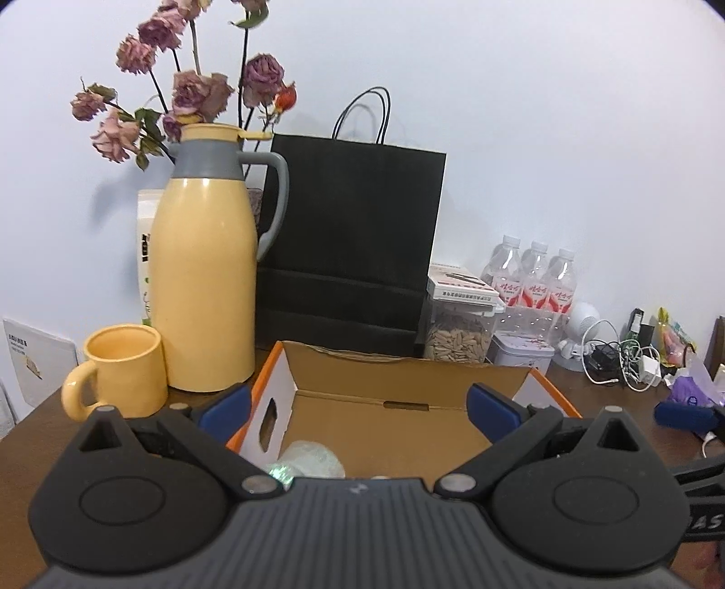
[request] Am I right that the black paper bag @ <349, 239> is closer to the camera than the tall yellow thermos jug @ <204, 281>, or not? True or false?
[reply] False
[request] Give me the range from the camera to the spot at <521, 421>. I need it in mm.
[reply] 96 mm
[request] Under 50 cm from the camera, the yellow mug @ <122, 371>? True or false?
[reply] True
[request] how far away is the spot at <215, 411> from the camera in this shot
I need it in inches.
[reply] 4.2 in
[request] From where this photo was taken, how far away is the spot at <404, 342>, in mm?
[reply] 506 mm
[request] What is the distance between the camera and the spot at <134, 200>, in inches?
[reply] 21.7 in
